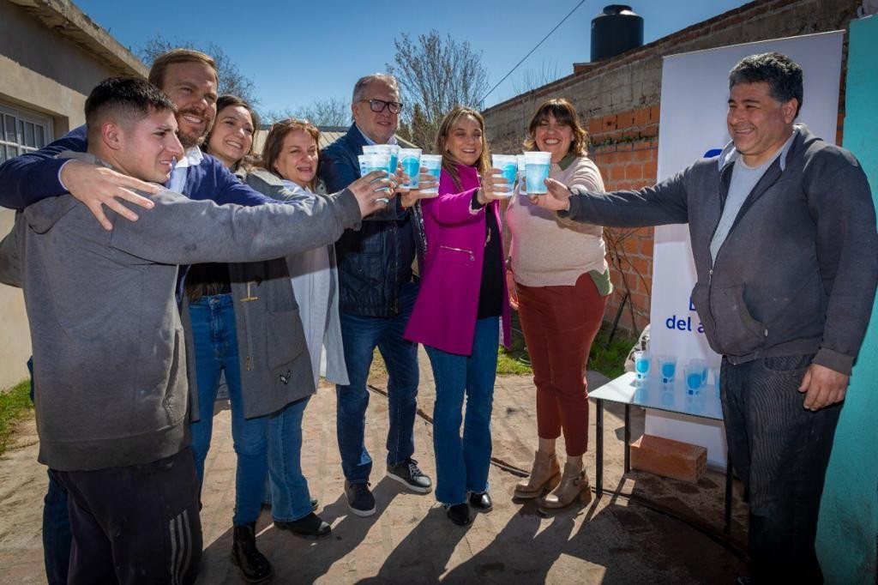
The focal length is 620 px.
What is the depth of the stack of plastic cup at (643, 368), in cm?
385.0
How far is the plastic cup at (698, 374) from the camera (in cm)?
358.4
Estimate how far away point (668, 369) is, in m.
3.727
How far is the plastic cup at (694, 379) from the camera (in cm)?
355.3
